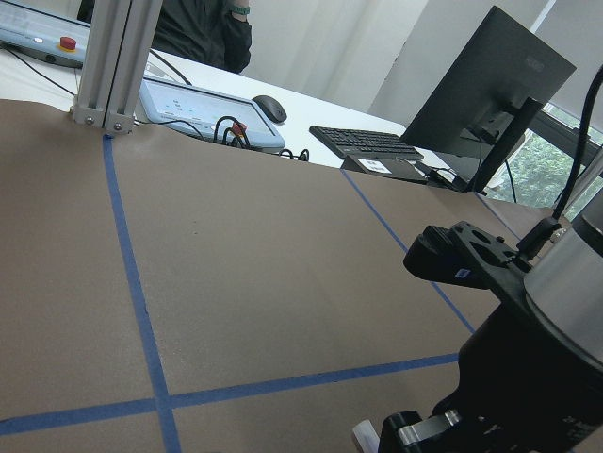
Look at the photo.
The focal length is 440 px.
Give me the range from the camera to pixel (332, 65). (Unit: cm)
254.4 cm.

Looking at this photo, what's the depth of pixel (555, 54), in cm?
106.7 cm.

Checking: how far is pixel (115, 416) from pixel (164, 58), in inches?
41.2 in.

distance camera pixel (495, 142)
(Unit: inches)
45.0 in.

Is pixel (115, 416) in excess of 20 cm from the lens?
Yes.

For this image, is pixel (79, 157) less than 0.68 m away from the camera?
Yes.

